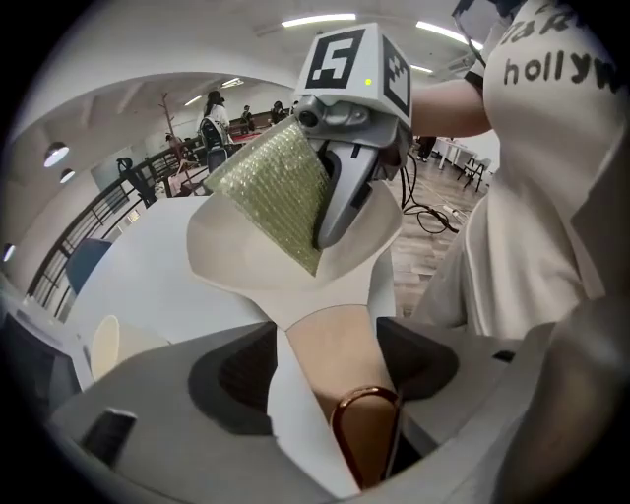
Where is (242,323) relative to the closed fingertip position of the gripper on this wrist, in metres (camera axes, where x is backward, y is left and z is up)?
(-0.061, 0.118, -0.050)

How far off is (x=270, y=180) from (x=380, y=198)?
177mm

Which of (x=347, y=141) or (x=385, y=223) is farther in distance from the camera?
(x=385, y=223)

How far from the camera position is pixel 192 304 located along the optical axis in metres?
0.18

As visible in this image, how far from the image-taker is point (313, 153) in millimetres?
122

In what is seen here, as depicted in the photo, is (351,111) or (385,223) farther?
(385,223)

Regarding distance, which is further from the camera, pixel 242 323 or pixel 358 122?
pixel 242 323

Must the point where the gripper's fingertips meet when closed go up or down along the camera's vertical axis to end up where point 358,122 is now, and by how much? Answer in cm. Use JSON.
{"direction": "up", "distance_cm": 16.7}

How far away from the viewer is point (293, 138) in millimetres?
110

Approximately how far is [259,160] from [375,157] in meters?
0.10

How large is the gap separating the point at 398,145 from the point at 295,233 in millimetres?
131

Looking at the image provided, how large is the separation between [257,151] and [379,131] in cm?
10.8

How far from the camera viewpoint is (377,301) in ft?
0.63

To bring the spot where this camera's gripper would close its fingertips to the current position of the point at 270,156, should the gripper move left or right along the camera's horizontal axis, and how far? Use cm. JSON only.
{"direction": "left", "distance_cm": 5.2}

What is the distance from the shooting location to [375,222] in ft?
0.73

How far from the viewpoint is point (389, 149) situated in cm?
11.8

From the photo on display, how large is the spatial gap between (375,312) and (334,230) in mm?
125

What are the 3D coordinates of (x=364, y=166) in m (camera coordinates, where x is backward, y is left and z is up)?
(-0.122, -0.035, 0.072)

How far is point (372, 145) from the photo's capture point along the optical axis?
115mm

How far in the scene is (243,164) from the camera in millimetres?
97

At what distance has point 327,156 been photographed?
0.13 meters

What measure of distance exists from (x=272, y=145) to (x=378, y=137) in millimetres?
93

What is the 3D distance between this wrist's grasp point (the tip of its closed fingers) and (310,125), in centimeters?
17.5

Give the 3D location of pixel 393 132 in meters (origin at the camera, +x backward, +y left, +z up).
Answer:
(-0.109, -0.062, 0.105)

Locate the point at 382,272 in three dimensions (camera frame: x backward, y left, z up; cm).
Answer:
(-22.0, -8.9, -4.0)
